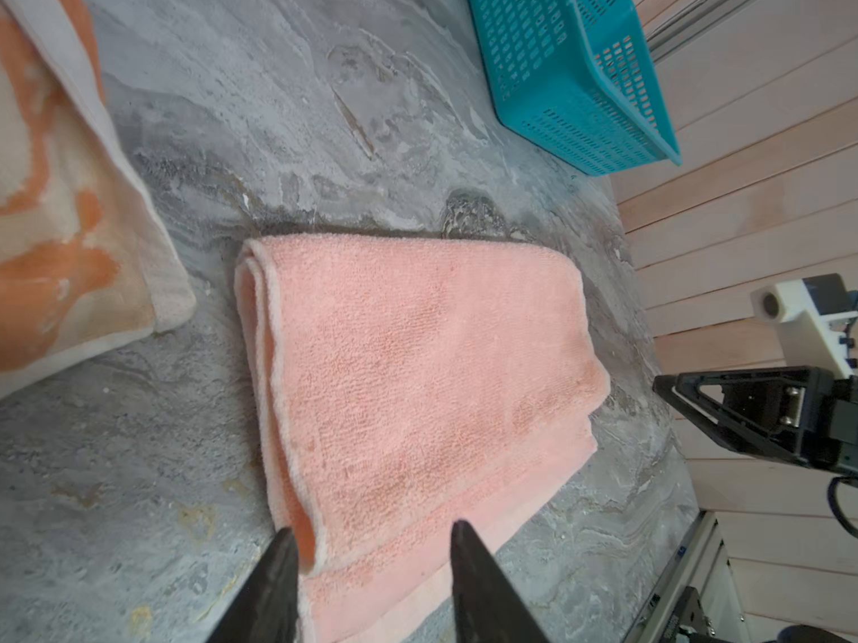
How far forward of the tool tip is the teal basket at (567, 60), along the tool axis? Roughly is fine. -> Around 13 inches.
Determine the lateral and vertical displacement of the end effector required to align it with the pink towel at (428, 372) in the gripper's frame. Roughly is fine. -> Right: 1 inch / down: 2 inches.
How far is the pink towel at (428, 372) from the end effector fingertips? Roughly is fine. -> Around 6 inches.
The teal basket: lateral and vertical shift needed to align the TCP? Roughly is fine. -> Right: 7 inches / up: 5 inches.
